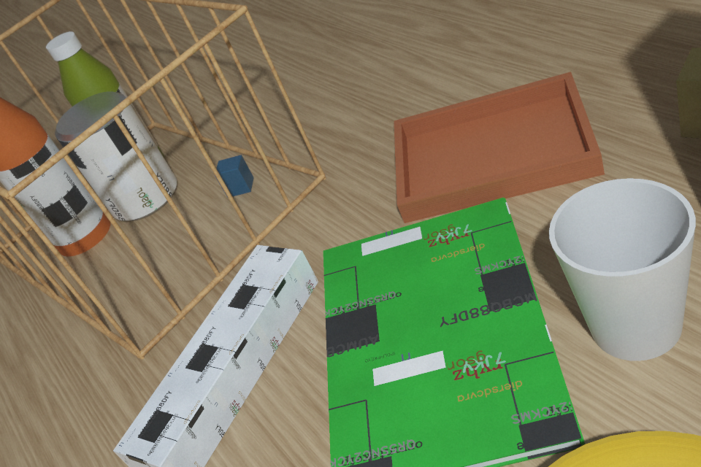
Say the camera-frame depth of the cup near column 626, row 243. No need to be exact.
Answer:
48 centimetres
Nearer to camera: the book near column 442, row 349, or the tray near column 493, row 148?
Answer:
The book
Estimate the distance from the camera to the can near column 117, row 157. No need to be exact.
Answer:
72 centimetres
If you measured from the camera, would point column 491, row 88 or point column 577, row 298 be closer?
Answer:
Point column 577, row 298
